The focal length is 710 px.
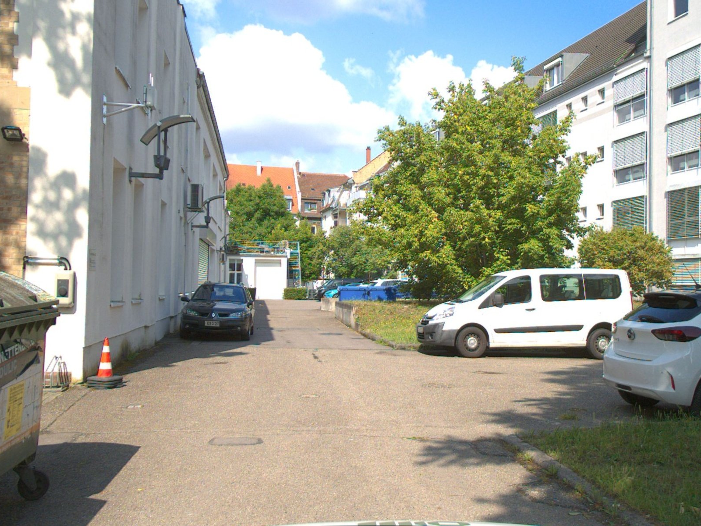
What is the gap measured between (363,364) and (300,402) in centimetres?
449

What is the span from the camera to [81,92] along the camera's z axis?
1042 cm

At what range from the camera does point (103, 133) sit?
10435 mm

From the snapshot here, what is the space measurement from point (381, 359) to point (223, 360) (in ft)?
10.0

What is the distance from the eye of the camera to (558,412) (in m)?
7.73

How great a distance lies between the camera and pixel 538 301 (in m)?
15.8

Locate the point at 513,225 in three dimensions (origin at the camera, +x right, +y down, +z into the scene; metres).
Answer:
(5.34, -1.16, 23.06)

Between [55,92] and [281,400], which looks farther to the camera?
[55,92]

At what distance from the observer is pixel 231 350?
53.1ft

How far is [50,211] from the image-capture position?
33.7 ft

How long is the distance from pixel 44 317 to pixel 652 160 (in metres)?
34.9

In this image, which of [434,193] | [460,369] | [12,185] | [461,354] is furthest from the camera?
[434,193]

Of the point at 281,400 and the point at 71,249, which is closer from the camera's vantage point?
the point at 281,400

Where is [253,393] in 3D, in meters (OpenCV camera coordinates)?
(-1.27, 1.62, 9.31)

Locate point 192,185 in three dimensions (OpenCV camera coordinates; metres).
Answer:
(-5.44, -2.56, 24.63)

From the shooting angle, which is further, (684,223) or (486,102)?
(684,223)

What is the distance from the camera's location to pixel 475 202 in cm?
2263

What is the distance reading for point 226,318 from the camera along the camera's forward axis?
725 inches

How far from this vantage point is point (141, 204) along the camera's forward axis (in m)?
13.9

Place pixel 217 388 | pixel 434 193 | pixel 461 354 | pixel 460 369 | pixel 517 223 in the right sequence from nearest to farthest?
pixel 217 388 < pixel 460 369 < pixel 461 354 < pixel 517 223 < pixel 434 193

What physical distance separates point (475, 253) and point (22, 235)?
17281 mm

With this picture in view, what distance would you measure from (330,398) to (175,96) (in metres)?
13.0

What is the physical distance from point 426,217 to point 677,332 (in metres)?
16.7
